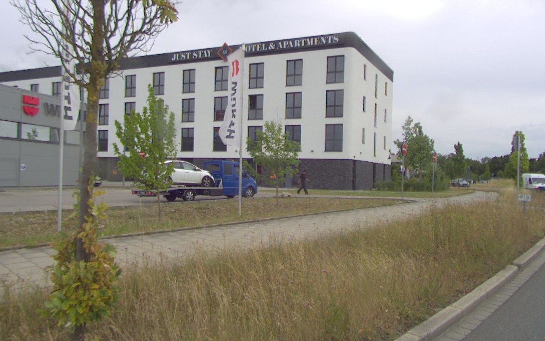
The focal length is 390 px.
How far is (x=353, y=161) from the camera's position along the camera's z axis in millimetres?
38313

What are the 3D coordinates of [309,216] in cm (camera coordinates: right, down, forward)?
(108, 130, 1172)

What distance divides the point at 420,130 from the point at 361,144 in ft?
24.0

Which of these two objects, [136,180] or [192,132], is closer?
[136,180]

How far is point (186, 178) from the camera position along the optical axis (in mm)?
20872

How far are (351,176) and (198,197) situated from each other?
1847cm

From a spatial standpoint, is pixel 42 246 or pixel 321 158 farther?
pixel 321 158

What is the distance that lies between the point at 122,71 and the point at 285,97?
3742 cm

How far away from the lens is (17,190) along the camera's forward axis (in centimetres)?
2363

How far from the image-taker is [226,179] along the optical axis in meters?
22.9

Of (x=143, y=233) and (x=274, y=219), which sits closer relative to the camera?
(x=143, y=233)

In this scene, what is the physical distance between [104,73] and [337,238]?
18.7ft

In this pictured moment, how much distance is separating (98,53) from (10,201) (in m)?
18.4

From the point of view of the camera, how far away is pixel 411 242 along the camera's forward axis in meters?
8.42

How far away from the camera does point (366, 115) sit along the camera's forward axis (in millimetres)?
41803

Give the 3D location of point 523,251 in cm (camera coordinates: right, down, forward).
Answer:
(449, 140, 742)

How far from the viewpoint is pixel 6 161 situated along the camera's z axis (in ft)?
81.7

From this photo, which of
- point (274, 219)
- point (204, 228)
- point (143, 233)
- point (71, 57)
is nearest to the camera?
point (71, 57)

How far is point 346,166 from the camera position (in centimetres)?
3792

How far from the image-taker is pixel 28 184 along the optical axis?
26.4 m

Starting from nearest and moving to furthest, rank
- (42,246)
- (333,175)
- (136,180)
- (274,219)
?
1. (42,246)
2. (274,219)
3. (136,180)
4. (333,175)

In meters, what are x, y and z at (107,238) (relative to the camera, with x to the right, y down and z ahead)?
(-3.12, 1.23, 7.26)

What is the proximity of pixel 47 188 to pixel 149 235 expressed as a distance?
70.7 feet
